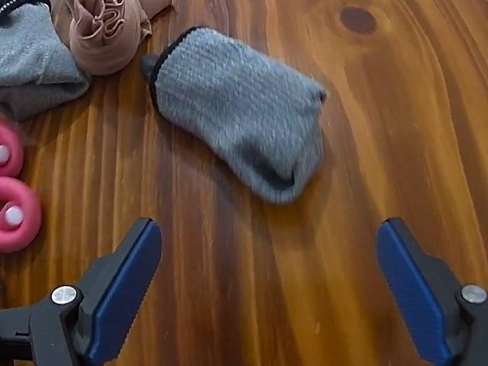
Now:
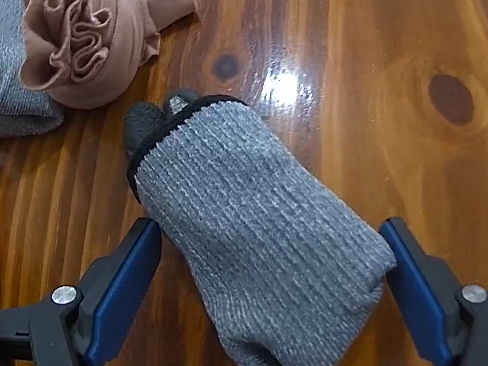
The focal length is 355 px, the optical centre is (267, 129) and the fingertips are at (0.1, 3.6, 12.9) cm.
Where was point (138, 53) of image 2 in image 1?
[139, 31]
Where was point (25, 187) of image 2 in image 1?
[62, 140]
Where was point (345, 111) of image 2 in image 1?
[284, 40]
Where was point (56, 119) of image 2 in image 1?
[84, 84]
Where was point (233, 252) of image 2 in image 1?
[224, 94]
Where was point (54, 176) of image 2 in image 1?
[86, 125]
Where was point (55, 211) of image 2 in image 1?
[90, 148]
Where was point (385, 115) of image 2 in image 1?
[312, 38]
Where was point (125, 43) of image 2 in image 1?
[131, 20]
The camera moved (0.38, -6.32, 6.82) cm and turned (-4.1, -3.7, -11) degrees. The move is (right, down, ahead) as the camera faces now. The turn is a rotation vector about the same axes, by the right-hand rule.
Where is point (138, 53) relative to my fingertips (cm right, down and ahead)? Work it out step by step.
In image 1: (139, 31)
Lens distortion: too large to triangulate
Depth by eye ≈ 15.8 cm
Right of the camera ≈ -6.1 cm
Down from the camera ≈ -3.6 cm
From the fingertips = (right, down, depth) - fingertips = (-6.1, -3.6, 15.8) - (0.1, 3.6, 12.9) = (-6.2, -7.2, 2.9) cm
Would the fingertips close on that exact spot? no
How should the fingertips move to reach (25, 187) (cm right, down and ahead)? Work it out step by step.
In image 1: (62, 140)
Lens distortion: too large to triangulate
Depth by eye ≈ 15.1 cm
Right of the camera ≈ -12.6 cm
Down from the camera ≈ 3.0 cm
From the fingertips = (right, down, depth) - fingertips = (-12.6, 3.0, 15.1) - (0.1, 3.6, 12.9) = (-12.7, -0.6, 2.2) cm
Would the fingertips close on that exact spot? no
